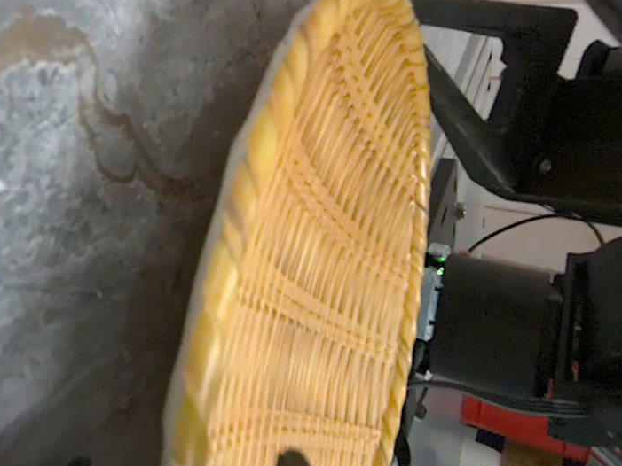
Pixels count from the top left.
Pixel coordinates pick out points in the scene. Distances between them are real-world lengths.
Q: How much is the distance from the spot at pixel column 181, row 454 to the spot at pixel column 438, row 292? Answer in a sentence.
A: From the spot at pixel column 181, row 454 to the spot at pixel column 438, row 292 it is 25.2 centimetres.
Q: Depth to the spot at pixel column 181, row 454, please. Answer in a sentence.
A: The camera sees the spot at pixel column 181, row 454 at a depth of 9.4 centimetres.
Q: Is the spot at pixel column 438, row 292 nearer to the camera than the spot at pixel column 283, row 406, or the other way round? Answer in a sentence.
A: Measured from the camera, the closer of the spot at pixel column 283, row 406 and the spot at pixel column 438, row 292 is the spot at pixel column 283, row 406.
Q: Which of the spot at pixel column 597, row 351 and the spot at pixel column 20, row 270 is at the greater distance from the camera? Answer in a sentence.
A: Given the spot at pixel column 597, row 351 and the spot at pixel column 20, row 270, the farther one from the lens is the spot at pixel column 597, row 351.
Q: What's the depth of the spot at pixel column 132, row 202 in this frame? Answer in a sentence.
A: The camera is separated from the spot at pixel column 132, row 202 by 10.3 centimetres.
